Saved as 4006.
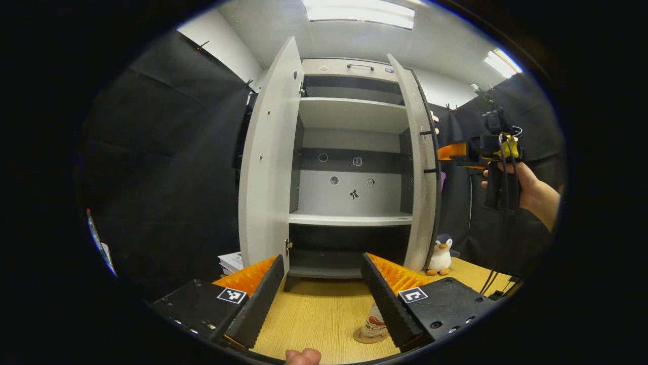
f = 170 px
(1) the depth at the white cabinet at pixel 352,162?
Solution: 69.9 centimetres
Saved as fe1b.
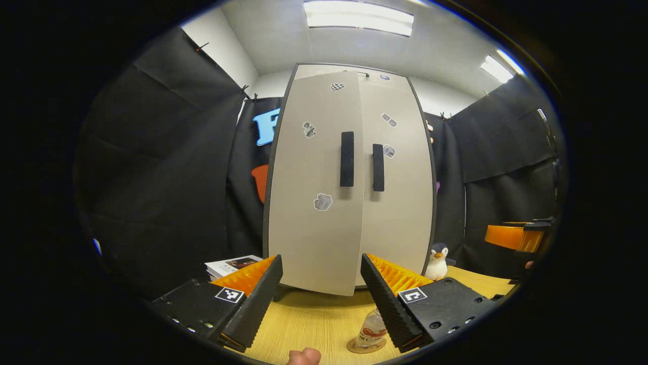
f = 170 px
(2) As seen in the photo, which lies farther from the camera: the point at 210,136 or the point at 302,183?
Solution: the point at 210,136
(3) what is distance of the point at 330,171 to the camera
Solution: 36.7 centimetres
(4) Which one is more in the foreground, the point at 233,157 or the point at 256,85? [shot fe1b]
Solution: the point at 233,157
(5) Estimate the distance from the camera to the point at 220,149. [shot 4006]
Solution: 80.0 centimetres
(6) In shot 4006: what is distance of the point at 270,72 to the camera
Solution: 22.6 centimetres
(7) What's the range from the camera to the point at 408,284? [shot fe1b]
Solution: 7.9 centimetres
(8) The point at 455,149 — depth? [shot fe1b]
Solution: 91.1 centimetres
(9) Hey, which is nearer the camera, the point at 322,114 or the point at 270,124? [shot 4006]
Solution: the point at 270,124
